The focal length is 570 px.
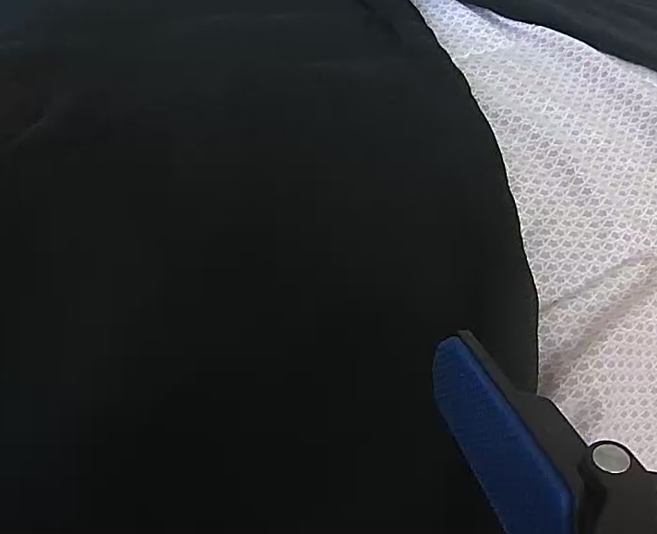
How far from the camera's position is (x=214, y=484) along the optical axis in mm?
157

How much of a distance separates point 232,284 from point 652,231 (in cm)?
16.6

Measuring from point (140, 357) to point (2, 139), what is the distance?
0.379ft

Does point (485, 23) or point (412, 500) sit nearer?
point (412, 500)

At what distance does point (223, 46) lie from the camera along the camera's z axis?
0.24 meters

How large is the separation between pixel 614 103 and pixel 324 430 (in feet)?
0.65

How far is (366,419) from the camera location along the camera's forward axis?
165 millimetres

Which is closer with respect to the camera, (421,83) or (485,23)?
(421,83)

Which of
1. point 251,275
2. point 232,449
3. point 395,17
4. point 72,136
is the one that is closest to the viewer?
point 232,449

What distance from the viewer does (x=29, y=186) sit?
19.0 centimetres

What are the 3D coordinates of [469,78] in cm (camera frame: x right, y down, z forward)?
(6.8, -8.4, 24.7)

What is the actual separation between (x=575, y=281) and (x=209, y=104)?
15.8 cm

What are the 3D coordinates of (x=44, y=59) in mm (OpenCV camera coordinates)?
(-133, -97, 230)

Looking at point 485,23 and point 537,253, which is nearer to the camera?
point 537,253

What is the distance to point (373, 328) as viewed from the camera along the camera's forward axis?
175mm

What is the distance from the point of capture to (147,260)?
18.0 centimetres

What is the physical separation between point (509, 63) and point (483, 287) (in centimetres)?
13.1

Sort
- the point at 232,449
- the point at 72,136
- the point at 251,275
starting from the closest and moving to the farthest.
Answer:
the point at 232,449
the point at 251,275
the point at 72,136

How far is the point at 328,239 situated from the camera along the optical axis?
0.19m

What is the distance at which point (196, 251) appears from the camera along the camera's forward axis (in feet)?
0.60

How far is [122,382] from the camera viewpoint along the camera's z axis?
6.41 inches

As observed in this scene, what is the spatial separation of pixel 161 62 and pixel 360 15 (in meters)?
0.10

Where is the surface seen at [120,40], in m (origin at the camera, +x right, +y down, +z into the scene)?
(-0.097, -0.107, 0.239)
